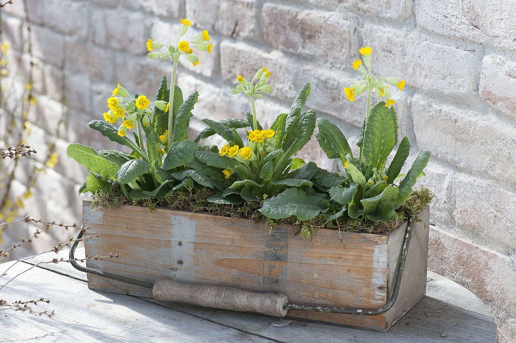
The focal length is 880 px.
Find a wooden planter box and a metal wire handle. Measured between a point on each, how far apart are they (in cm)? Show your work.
Wooden planter box: pixel (261, 261), depth ≈ 100.2 cm
Metal wire handle: pixel (288, 306), depth ≈ 98.6 cm
Difference in the image plane ≈ 5.8 cm
Depth difference = 100.2 - 98.6 = 1.6 cm
Straight-line distance = √(difference in the image plane² + depth difference²) = √(5.8² + 1.6²) = 6.0 cm
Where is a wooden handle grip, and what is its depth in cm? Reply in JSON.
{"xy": [220, 297], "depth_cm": 100.1}
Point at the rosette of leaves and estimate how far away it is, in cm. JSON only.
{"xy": [364, 175], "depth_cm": 99.2}
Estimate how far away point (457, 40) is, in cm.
110.7
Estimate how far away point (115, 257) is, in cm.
103.4
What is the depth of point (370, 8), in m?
1.199
